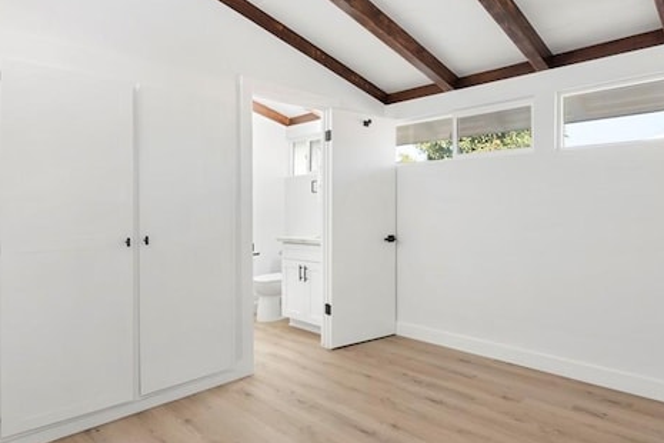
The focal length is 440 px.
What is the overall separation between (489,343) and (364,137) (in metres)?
2.15

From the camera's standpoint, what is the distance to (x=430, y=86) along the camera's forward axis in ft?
13.3

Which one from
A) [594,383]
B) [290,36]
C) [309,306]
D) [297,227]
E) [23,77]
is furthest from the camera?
[297,227]

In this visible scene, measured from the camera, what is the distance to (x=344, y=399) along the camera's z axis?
2.84m

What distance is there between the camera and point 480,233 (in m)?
3.66

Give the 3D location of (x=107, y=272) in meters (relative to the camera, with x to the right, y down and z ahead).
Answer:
(-1.28, 0.29, 2.70)

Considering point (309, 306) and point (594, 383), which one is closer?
point (594, 383)

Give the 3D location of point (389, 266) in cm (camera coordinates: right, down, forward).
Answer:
(57, 44, 430)

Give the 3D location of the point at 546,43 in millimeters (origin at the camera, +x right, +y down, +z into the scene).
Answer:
(1592, -1319, 3120)

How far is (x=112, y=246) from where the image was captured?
2.71m

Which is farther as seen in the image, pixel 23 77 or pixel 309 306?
pixel 309 306

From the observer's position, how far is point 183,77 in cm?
308

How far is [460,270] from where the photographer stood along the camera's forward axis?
3819 mm

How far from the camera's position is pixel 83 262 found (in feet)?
8.58

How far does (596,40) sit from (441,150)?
1534 millimetres

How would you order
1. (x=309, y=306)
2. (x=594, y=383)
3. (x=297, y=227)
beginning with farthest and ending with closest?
(x=297, y=227), (x=309, y=306), (x=594, y=383)

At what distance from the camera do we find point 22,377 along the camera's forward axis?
2.44 meters

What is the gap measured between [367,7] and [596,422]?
3.00 metres

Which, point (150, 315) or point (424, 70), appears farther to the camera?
point (424, 70)

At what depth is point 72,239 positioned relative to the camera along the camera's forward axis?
2574mm

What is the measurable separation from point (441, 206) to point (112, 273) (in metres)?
2.64

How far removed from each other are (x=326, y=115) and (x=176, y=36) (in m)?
1.35

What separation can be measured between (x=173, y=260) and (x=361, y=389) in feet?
4.96
